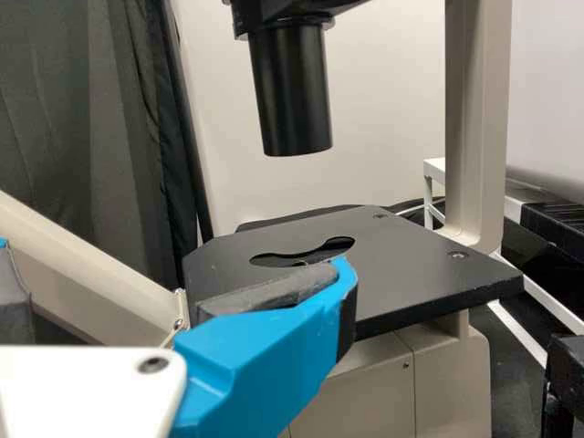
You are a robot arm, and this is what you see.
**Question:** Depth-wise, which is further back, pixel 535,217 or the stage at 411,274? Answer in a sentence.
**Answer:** Seen from the camera, of pixel 535,217 and the stage at 411,274 the further one is pixel 535,217.

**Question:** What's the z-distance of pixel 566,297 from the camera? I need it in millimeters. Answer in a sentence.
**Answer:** The z-distance from the camera to pixel 566,297 is 388 millimeters.

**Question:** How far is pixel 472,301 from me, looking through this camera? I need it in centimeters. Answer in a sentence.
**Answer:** The camera is separated from pixel 472,301 by 22 centimeters.

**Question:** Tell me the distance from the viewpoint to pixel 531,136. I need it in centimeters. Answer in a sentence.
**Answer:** Pixel 531,136 lies at roughly 42 centimeters from the camera.

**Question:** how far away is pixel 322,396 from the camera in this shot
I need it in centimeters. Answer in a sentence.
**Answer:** The camera sees pixel 322,396 at a depth of 26 centimeters.

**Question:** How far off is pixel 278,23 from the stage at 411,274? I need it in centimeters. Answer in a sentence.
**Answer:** The stage at 411,274 and pixel 278,23 sit about 16 centimeters from each other.

